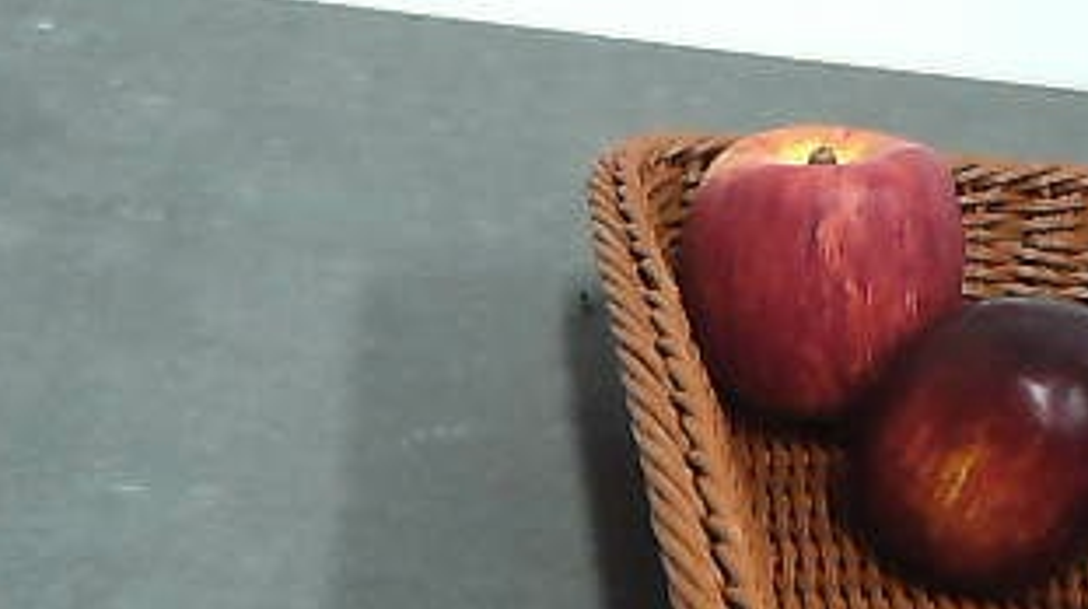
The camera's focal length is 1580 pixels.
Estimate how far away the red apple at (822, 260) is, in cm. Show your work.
Actual size ≈ 7.1 cm
Edges: (822, 127), (822, 418)
Size in the image = 418 - 127 = 291 px
Distance = focal length × actual size / size in the image = 1580 × 7.1 / 291 = 38.5 cm
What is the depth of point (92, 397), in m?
0.39
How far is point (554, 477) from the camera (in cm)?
38.9
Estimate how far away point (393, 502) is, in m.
0.37
